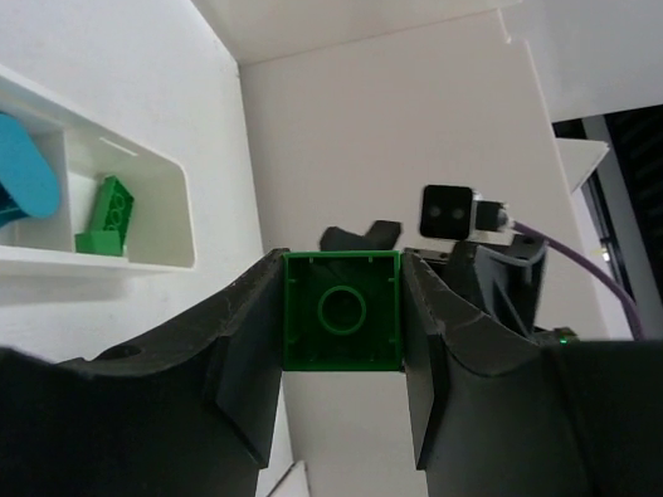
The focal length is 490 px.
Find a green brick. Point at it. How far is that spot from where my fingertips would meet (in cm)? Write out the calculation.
Where the fingertips would meet: pixel (351, 260), depth ≈ 14.9 cm
Green brick: pixel (341, 295), depth ≈ 13.3 cm
Ahead = object depth - fingertip depth = 13.3 - 14.9 = -1.6 cm
Right of the fingertips ≈ -0.2 cm
Down from the fingertips ≈ 0.8 cm
Total distance = sqrt(ahead^2 + right^2 + down^2) = sqrt((-1.6)^2 + (-0.2)^2 + 0.8^2) = 1.8 cm
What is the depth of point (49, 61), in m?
0.372
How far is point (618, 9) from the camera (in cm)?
110.5
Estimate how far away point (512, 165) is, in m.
0.882
